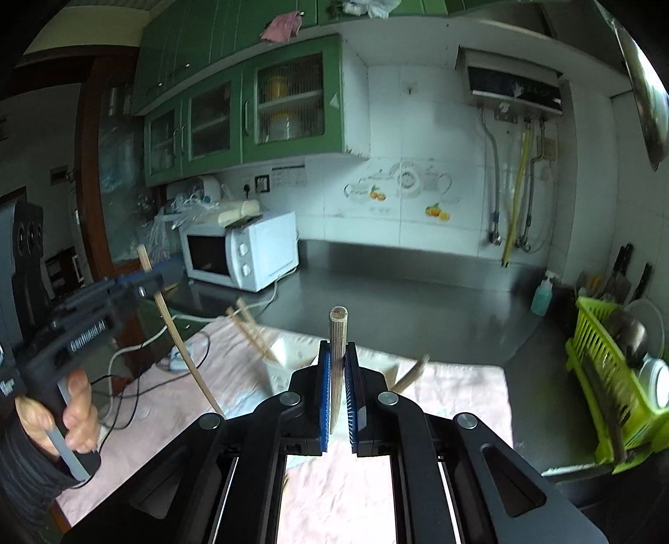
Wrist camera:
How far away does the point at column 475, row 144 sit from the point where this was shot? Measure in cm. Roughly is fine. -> around 75 cm
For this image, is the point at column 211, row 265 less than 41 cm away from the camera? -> no
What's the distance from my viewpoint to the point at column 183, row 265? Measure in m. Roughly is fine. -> around 1.14 m
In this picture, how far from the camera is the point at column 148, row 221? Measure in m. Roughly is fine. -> around 1.20 m
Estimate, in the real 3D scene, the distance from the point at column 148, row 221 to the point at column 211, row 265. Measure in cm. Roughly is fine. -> around 70 cm
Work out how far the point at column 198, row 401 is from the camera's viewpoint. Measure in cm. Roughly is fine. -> around 43 cm
